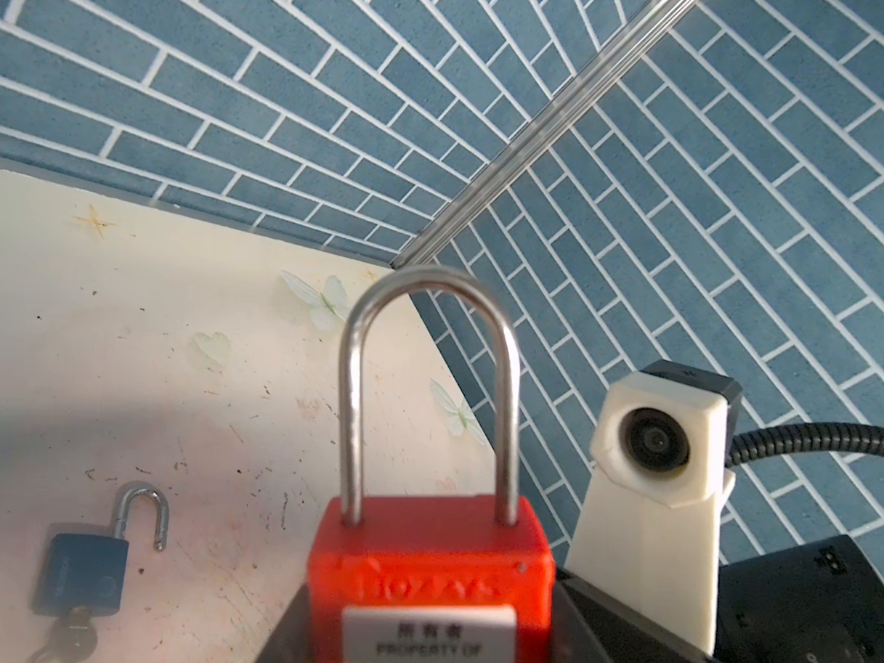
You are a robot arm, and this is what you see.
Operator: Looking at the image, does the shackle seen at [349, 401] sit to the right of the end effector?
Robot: No.
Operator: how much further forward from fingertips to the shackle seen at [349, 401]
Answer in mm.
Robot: 16 mm ahead.
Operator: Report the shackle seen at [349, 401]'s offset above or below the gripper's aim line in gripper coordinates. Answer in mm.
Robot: Move the gripper 32 mm up.
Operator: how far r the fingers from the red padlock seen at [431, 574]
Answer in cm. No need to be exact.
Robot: 2 cm, roughly.
